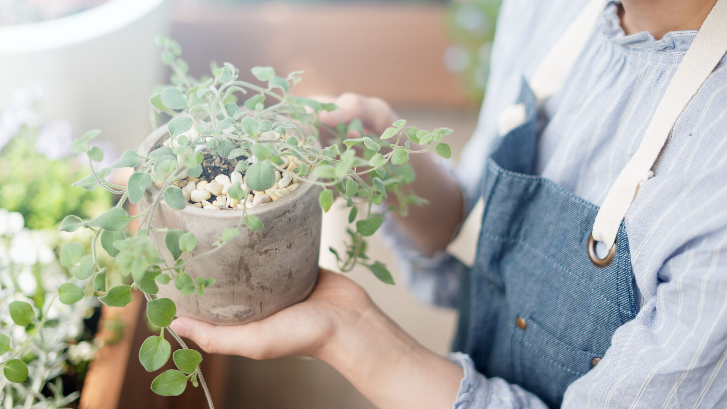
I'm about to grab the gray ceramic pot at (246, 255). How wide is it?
11.4 centimeters.
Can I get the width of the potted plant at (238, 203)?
26.2 centimeters.
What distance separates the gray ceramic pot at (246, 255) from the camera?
38.9 centimeters.
